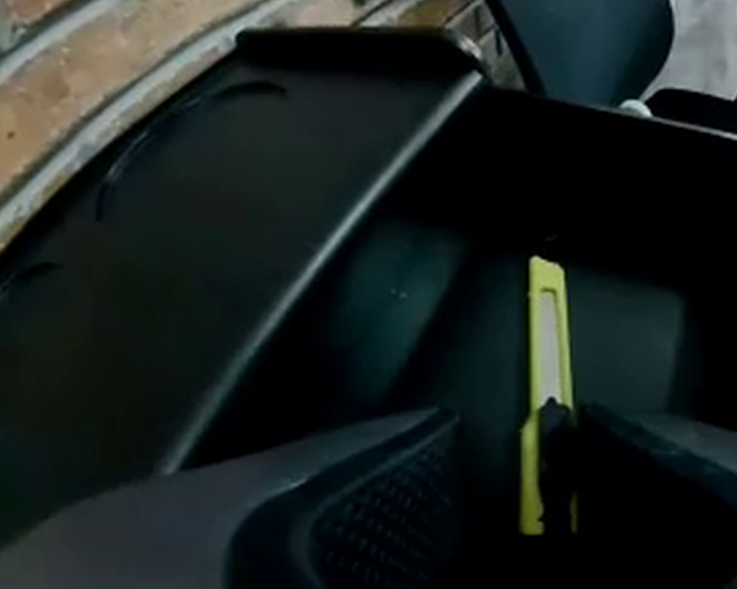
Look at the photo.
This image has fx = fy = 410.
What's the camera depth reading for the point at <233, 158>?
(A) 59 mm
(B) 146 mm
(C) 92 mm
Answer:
B
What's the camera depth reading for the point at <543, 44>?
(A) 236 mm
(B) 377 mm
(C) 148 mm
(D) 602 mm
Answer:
B
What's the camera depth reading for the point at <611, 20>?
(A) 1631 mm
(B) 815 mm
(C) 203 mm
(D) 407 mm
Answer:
D
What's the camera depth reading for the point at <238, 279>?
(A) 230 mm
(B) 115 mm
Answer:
B
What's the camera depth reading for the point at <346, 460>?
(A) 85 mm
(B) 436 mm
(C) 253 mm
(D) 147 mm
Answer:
A
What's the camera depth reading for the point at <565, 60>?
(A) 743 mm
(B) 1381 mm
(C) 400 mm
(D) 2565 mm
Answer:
C
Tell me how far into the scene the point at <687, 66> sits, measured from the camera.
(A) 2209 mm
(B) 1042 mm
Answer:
B
